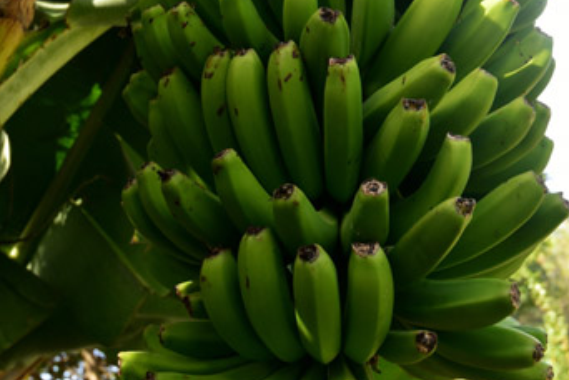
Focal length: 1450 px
is the green banana at (295,119) thinner than 0.02 metres across -> No.
Could you tell me the width of the unripe banana at (341,127) in metres? Leave out the unit. -> 0.03
